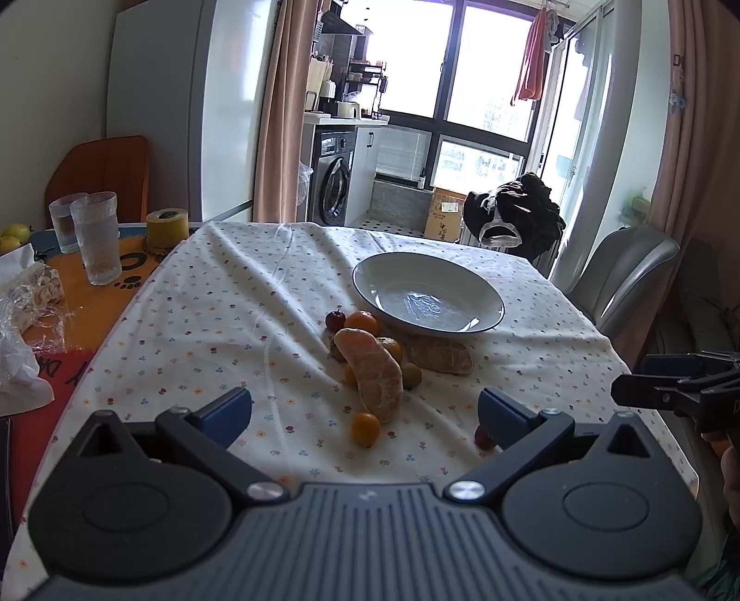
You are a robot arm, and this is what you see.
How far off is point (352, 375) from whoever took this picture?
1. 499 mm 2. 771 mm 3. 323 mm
3
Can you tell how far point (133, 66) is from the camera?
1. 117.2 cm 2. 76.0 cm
2
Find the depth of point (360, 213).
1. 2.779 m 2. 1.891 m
1
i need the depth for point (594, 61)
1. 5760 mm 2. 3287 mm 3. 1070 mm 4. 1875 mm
3
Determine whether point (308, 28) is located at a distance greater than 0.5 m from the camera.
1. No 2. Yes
2
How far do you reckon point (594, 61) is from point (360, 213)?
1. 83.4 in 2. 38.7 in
1
